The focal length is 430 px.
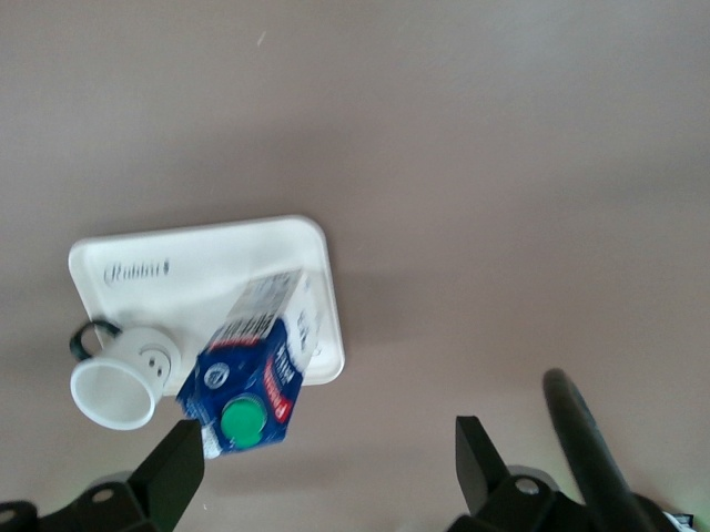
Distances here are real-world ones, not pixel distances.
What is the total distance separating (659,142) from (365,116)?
29.6 centimetres

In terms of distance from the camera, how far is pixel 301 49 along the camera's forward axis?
413 mm

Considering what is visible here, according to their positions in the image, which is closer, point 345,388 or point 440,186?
point 440,186

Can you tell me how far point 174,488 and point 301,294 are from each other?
0.349 metres

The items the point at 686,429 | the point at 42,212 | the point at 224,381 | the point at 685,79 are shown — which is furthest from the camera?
the point at 686,429

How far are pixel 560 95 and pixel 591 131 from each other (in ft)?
0.161

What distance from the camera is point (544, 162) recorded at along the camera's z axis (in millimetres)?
441

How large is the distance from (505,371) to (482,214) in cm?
21.4

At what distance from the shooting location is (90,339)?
56.5 centimetres

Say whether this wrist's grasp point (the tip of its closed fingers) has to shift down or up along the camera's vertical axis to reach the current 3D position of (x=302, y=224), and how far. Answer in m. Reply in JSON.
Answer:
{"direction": "up", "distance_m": 0.108}

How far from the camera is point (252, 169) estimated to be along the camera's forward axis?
18.23 inches

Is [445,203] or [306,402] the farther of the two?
[306,402]

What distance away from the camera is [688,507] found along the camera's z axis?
2.042 feet

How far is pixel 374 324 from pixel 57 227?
0.396 meters

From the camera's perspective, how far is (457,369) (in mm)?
549

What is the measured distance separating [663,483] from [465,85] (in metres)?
0.618

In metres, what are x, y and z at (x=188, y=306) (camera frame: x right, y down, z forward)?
(-0.211, 0.048, 0.533)

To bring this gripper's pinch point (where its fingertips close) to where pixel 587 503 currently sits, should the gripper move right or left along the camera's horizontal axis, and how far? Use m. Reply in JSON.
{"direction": "right", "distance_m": 0.064}

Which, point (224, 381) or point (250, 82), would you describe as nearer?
point (224, 381)

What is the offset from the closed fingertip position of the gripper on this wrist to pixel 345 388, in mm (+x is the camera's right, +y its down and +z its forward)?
(-5, 101, 409)

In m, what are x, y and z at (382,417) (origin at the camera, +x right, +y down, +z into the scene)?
(0.034, 0.205, 0.588)

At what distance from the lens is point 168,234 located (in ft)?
1.629

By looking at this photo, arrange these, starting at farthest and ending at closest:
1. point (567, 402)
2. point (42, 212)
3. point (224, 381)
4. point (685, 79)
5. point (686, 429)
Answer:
point (686, 429), point (42, 212), point (685, 79), point (224, 381), point (567, 402)

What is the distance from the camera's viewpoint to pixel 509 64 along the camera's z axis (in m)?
0.408

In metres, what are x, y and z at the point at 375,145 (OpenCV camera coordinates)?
(0.019, -0.127, 0.445)

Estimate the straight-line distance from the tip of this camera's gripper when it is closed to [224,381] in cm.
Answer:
20.0

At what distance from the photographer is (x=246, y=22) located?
407mm
